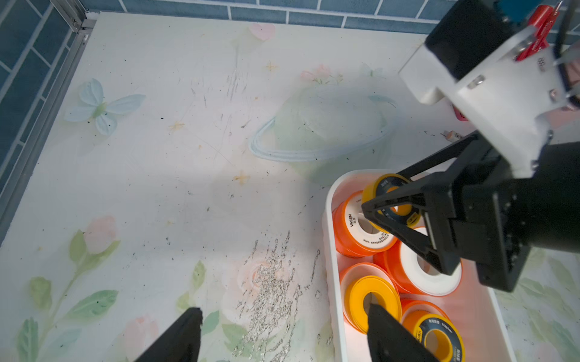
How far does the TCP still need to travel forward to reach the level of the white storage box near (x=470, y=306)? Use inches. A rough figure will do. That'd be 3 inches.
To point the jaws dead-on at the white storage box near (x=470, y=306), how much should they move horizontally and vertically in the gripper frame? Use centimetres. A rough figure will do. The in-plane displacement from the gripper axis to the white storage box near (x=470, y=306) amounts to 20 centimetres to the right and 11 centimetres down.
